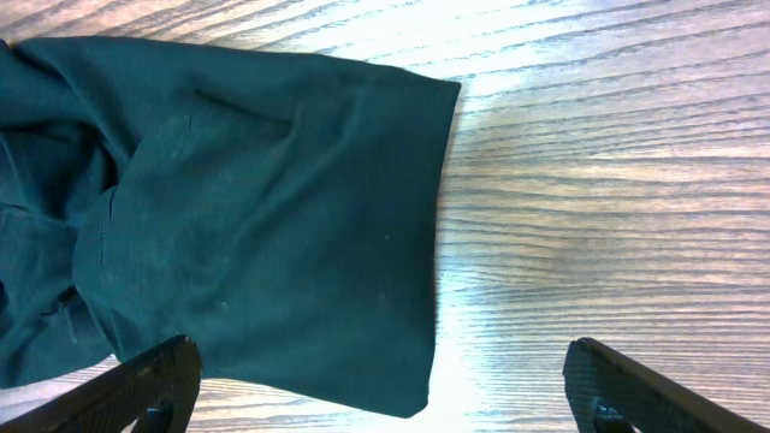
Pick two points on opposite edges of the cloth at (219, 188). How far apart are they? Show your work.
Real size ≈ 21.3 cm
Edge pixels: (206, 377), (230, 49)
Size in the image = √((230 - 206)² + (377 - 49)²) = 329 px
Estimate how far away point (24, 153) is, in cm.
21.8
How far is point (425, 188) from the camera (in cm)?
21.6
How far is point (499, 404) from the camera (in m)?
0.251
